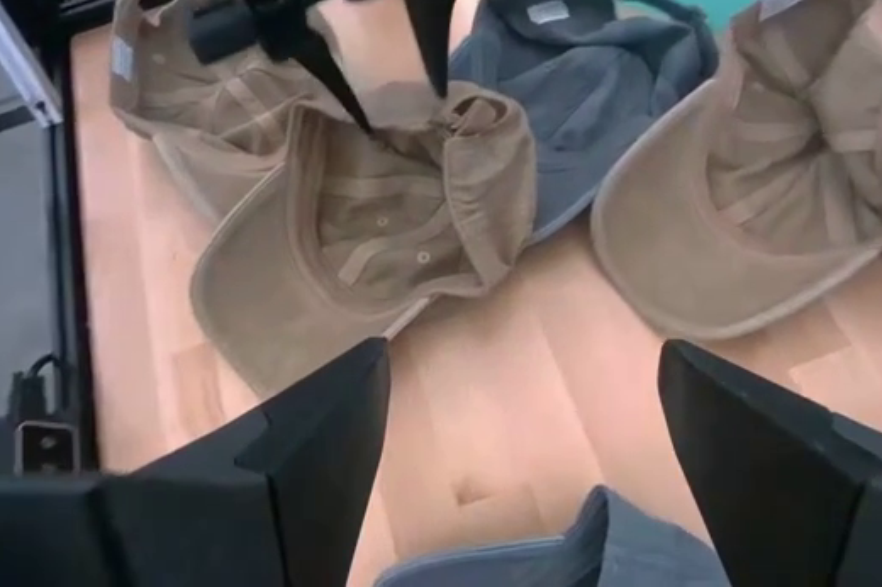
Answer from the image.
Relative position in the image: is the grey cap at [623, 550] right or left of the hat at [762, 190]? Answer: left
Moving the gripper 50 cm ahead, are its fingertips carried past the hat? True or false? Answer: true
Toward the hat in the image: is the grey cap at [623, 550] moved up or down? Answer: up
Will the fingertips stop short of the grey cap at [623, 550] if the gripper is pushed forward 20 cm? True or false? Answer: false
